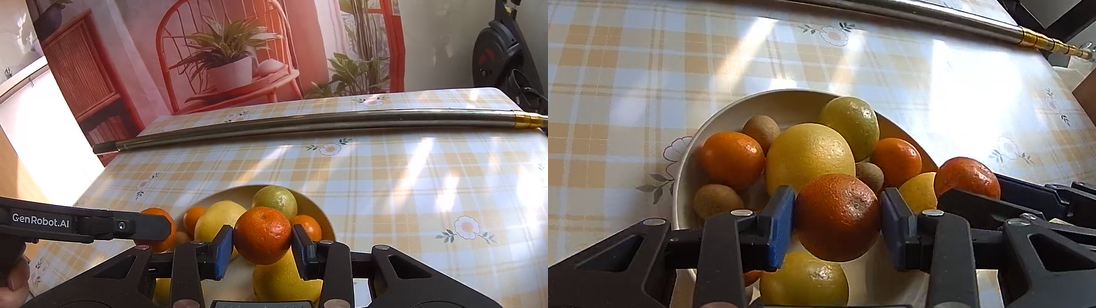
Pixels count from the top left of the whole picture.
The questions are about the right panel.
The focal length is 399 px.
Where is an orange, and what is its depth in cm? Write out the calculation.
Position in the image: (839, 216)
Endpoints: (837, 173), (837, 262)
Size in pixels = 262 − 173 = 89 px
Actual size ≈ 3.2 cm
Depth = focal length × actual size / size in pixels = 399 × 3.2 / 89 = 14.3 cm
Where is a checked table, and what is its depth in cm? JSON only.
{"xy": [551, 87], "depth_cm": 23.4}
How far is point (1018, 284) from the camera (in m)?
0.072
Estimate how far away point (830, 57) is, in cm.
37.8
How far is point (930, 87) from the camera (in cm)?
40.7
